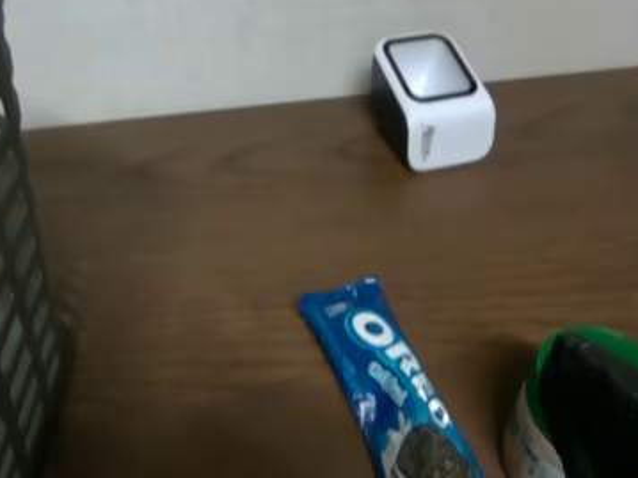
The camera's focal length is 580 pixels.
- Determine the vertical component, in the gripper camera image, of the teal packet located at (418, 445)'s offset from the gripper's pointing line.
Options: up: 7.7 inches | down: 7.7 inches
- down: 7.7 inches
- What forward distance along the tool axis separates the fingertips from the teal packet?
Options: 9.5 inches | 5.3 inches
- 5.3 inches
- How far must I translate sideways so my jaws align with the teal packet?
Options: right: 3.3 inches | left: 3.3 inches
- right: 3.3 inches
